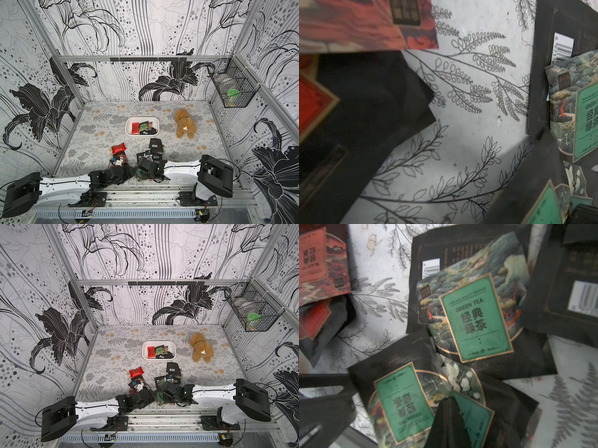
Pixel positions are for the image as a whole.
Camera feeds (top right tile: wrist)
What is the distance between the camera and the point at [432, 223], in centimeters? 10cm or so.
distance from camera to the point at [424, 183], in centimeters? Close to 9cm.
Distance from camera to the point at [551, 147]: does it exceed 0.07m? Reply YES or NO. YES
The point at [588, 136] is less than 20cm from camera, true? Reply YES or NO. YES
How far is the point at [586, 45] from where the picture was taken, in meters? 0.14m.
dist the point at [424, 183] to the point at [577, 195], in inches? Best guess: 4in.
